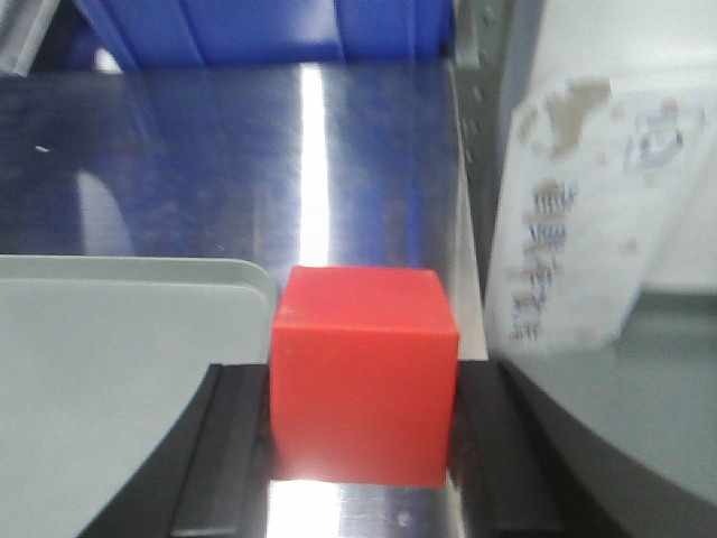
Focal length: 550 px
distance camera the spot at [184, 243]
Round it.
Around 38 centimeters.
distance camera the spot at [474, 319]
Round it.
Around 34 centimeters.
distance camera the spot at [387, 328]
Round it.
Around 10 centimeters.
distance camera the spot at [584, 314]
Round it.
Around 113 centimeters.
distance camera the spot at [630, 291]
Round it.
Around 105 centimeters.
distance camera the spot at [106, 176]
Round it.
Around 43 centimeters.
